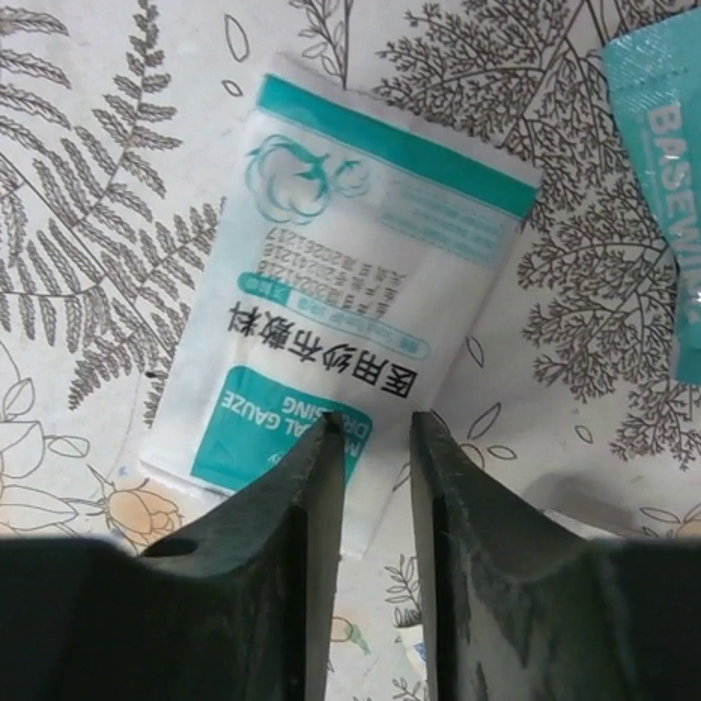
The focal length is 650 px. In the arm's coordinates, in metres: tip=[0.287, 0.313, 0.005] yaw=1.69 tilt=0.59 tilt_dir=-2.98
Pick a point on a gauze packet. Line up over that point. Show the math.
Gauze packet: pixel (339, 297)
Going straight down, the gripper lands at: (376, 422)
Gap right in the image ≈ -0.007 m
Gap up in the image ≈ 0.030 m
Image right, in the arm's axes = (cos(yaw), sin(yaw)) = (cos(1.69), sin(1.69)) = (-0.119, 0.993)
Image up, in the arm's axes = (-sin(yaw), cos(yaw)) = (-0.993, -0.119)
Move = gap right × image right + gap up × image up = -0.007 × (-0.119, 0.993) + 0.030 × (-0.993, -0.119) = (-0.029, -0.011) m
New position = tip + move = (0.287, 0.313) + (-0.029, -0.011) = (0.258, 0.302) m
Length of the move = √((-0.029)² + (-0.011)²) = 0.031 m
Lined up to begin with (within 0.02 m)? 0.031 ≥ 0.02, so no
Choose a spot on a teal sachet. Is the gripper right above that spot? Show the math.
Teal sachet: pixel (691, 188)
Going straight down, the gripper lands at: (376, 422)
Gap right in the image ≈ 0.062 m
Gap up in the image ≈ 0.053 m
Image right, in the arm's axes = (cos(yaw), sin(yaw)) = (cos(1.69), sin(1.69)) = (-0.119, 0.993)
Image up, in the arm's axes = (-sin(yaw), cos(yaw)) = (-0.993, -0.119)
Move = gap right × image right + gap up × image up = 0.062 × (-0.119, 0.993) + 0.053 × (-0.993, -0.119) = (-0.060, 0.055) m
New position = tip + move = (0.287, 0.313) + (-0.060, 0.055) = (0.227, 0.368) m
Length of the move = √((-0.060)² + 0.055²) = 0.081 m
Lined up (within 0.02 m)? 0.081 ≥ 0.02, so no
